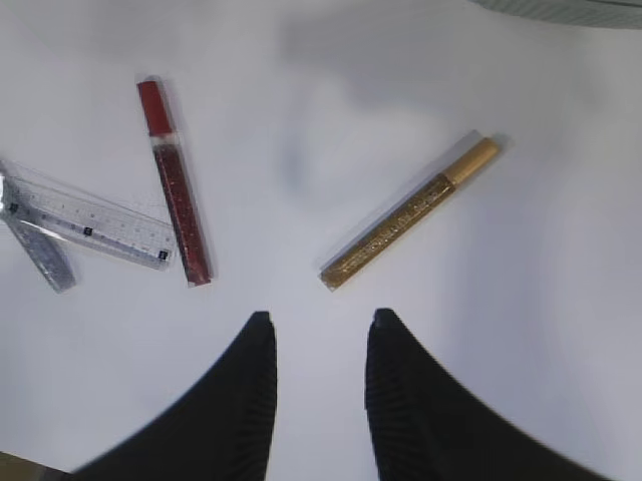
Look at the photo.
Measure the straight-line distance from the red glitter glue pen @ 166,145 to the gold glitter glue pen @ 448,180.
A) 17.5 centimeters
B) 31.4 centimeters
A
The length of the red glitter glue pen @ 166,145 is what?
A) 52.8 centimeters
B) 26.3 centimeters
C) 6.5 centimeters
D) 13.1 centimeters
D
